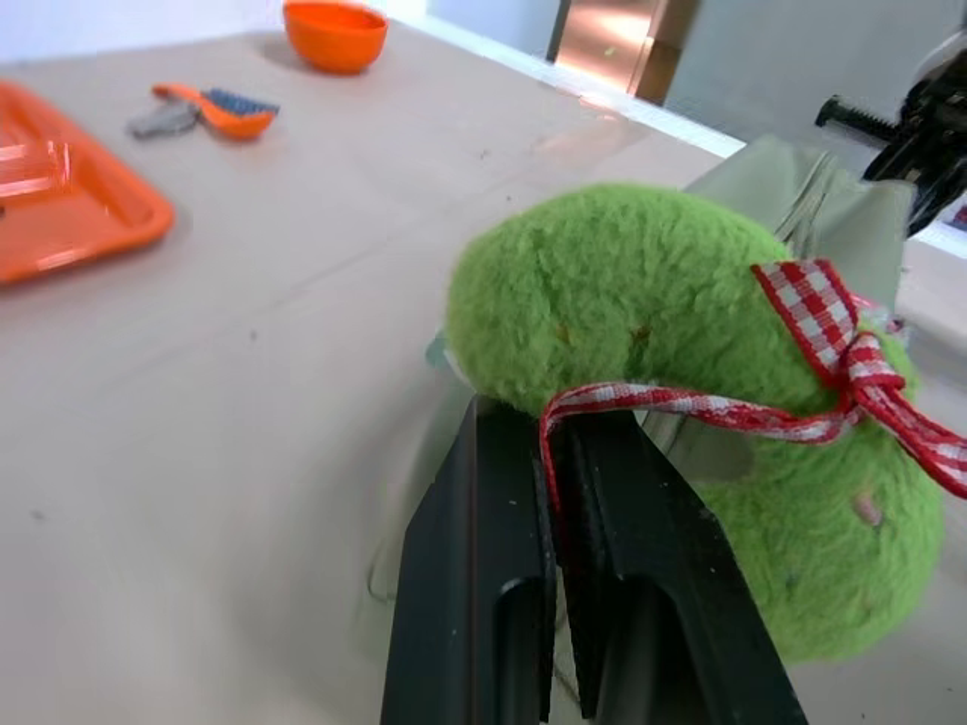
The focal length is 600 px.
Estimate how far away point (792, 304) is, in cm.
7.9
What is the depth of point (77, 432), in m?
0.246
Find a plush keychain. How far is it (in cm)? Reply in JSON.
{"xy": [615, 295], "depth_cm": 8.1}
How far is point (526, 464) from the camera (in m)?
0.067
